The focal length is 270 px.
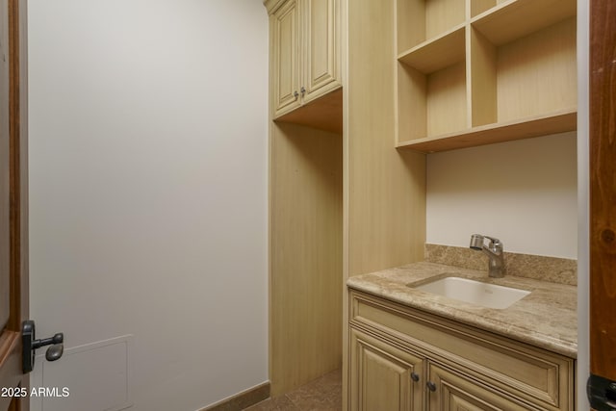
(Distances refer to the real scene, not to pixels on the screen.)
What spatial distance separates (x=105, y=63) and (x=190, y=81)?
37 cm

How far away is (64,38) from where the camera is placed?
116 centimetres

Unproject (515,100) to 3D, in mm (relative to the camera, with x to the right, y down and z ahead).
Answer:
(932, -472, 1233)

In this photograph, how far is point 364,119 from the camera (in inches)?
51.6

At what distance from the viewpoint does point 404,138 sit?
1.45m

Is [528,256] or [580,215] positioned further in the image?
[528,256]

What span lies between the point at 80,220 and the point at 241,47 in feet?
4.12

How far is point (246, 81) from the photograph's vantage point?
1669 millimetres

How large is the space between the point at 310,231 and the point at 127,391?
1274mm

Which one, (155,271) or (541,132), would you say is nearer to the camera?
(541,132)

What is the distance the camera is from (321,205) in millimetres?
1971

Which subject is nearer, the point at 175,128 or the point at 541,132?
the point at 541,132

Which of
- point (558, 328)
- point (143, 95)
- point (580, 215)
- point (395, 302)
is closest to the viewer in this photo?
point (580, 215)

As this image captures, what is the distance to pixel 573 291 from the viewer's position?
1.05 metres

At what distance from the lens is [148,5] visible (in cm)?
135

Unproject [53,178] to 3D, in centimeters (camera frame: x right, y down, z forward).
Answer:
(-106, -11, 114)

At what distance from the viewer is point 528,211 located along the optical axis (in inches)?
49.1

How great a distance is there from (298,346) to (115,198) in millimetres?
1425

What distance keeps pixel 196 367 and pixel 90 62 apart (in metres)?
1.59

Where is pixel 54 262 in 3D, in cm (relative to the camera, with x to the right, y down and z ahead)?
(-105, 24, 114)

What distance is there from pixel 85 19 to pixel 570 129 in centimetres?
210

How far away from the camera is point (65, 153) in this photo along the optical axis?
1.17m

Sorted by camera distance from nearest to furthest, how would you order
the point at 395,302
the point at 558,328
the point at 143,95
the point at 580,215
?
the point at 580,215 < the point at 558,328 < the point at 395,302 < the point at 143,95
